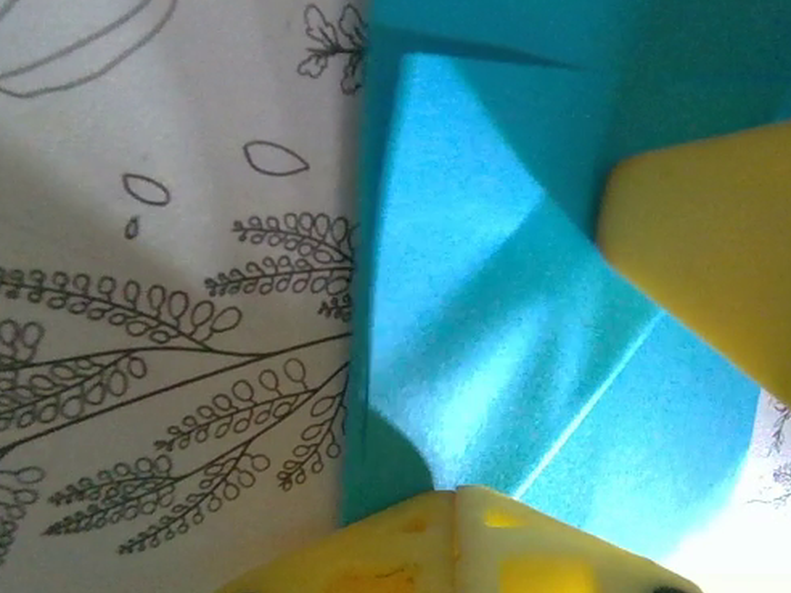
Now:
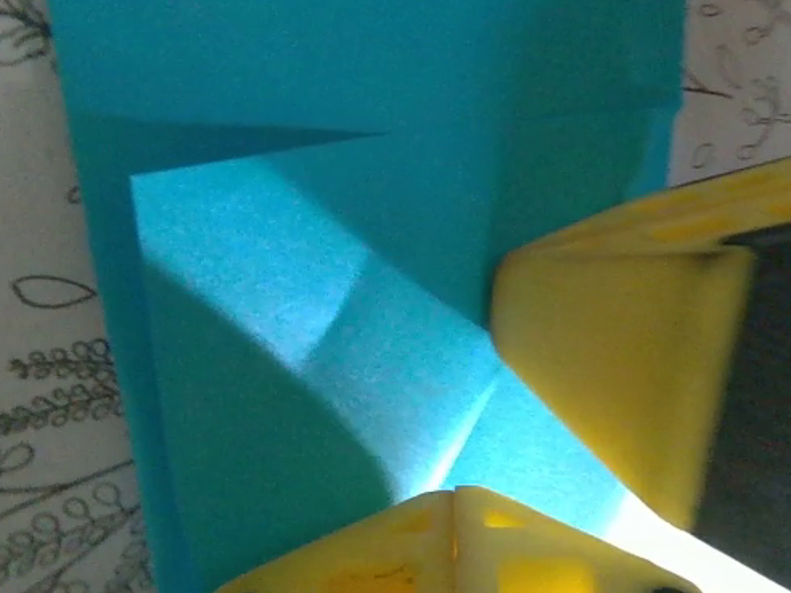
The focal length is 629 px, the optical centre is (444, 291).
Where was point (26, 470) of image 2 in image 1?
[233, 333]
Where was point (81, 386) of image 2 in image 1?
[286, 258]
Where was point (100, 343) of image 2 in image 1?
[307, 216]
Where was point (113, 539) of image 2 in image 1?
[295, 417]
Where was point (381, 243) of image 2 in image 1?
[550, 155]
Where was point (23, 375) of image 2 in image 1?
[241, 237]
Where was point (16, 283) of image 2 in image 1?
[247, 146]
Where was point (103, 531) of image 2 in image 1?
[288, 407]
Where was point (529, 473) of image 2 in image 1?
[655, 416]
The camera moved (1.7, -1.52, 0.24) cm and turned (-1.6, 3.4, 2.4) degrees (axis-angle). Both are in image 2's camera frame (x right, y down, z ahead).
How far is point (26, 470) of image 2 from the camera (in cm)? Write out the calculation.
Same point in image 1: (233, 333)
Lens distortion: small
With the camera's turn undone = (233, 333) rotated by (1.6, -3.4, -2.4) degrees = (193, 326)
Disparity in x = 193 - 26 = 167 px
Pixels from centre = 193 - 444 = -251 px
Depth = (focal length × move right - pixels from centre × move ahead) / disparity = (629 × 1.7 - (-251) × 0.24) / 167 = (1069.3 - (-60.24)) / 167 = 1129.54 / 167 = 6.8 cm
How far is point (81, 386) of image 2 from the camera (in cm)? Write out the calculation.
Same point in image 1: (286, 258)
Lens distortion: small
With the camera's turn undone = (286, 258) rotated by (1.6, -3.4, -2.4) degrees = (244, 247)
Disparity in x = 244 - 81 = 163 px
Pixels from centre = 244 - 444 = -200 px
Depth = (focal length × move right - pixels from centre × move ahead) / disparity = (629 × 1.7 - (-200) × 0.24) / 163 = (1069.3 - (-48)) / 163 = 1117.3 / 163 = 6.9 cm
